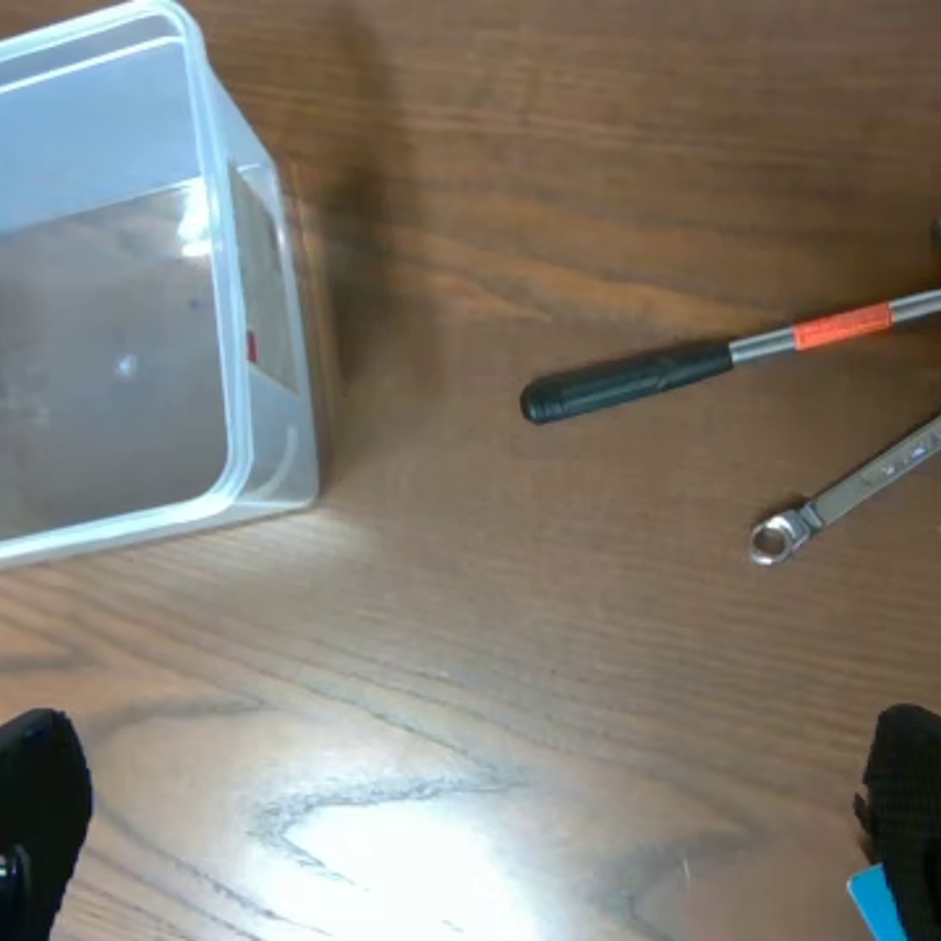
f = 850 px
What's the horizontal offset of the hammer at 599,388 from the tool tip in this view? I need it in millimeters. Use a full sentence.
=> The TCP must translate sideways to align with the hammer at 599,388, by 53mm to the right.
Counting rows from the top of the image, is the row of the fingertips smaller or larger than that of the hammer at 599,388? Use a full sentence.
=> The row number is larger for the fingertips.
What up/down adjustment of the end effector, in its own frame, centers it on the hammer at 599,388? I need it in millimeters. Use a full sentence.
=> The up/down offset of the hammer at 599,388 from the tool axis, in the tool frame, is 40mm down.
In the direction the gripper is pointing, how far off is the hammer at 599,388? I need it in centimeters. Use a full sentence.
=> The gripper's remaining advance to be level with the hammer at 599,388 is 24.6cm.
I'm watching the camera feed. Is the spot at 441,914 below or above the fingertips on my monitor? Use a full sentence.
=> In the photo, the spot at 441,914 is below the fingertips.
